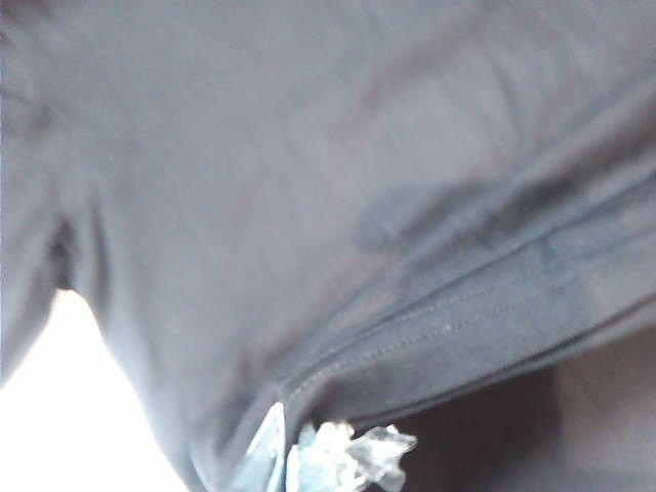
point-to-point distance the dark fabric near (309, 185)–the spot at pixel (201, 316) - 2.8 inches
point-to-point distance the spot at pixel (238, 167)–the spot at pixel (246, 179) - 0.3 inches
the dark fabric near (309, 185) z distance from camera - 7.9 inches
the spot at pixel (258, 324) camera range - 7.4 inches
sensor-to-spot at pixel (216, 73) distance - 8.9 inches
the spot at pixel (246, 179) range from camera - 8.2 inches
